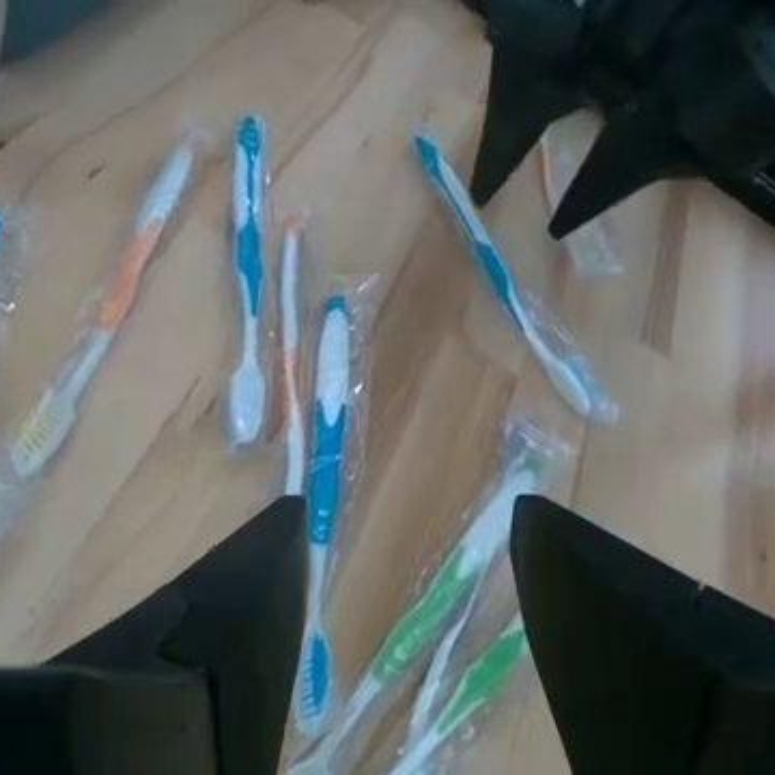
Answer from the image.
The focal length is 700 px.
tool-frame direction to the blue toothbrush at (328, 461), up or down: Down.
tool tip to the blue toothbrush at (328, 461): 17.3 centimeters.
